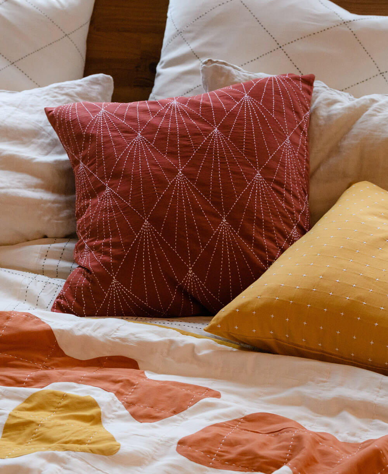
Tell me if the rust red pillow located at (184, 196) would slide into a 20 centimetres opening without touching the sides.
No.
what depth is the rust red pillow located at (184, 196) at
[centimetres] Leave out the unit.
115.0
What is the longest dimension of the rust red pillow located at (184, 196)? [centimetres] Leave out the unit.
58.0
